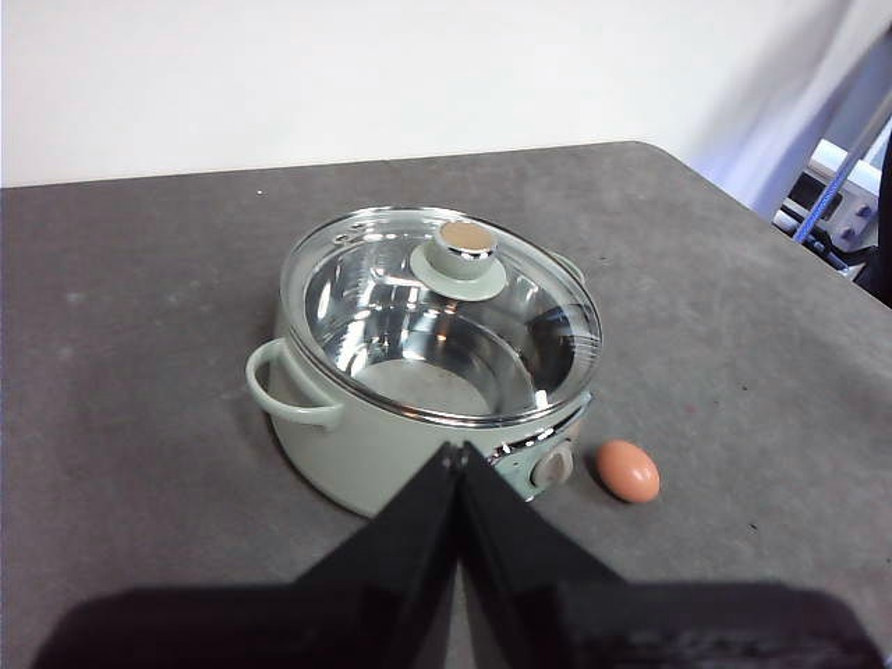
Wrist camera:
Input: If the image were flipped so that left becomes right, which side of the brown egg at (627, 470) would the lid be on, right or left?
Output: Right.
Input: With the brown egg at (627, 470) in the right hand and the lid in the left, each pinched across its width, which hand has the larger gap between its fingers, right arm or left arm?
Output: Left arm.
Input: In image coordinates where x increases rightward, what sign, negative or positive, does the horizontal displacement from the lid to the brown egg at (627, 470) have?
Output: Positive.
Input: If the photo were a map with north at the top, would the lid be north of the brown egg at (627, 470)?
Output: Yes.
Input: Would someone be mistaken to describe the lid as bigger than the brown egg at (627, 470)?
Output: No.
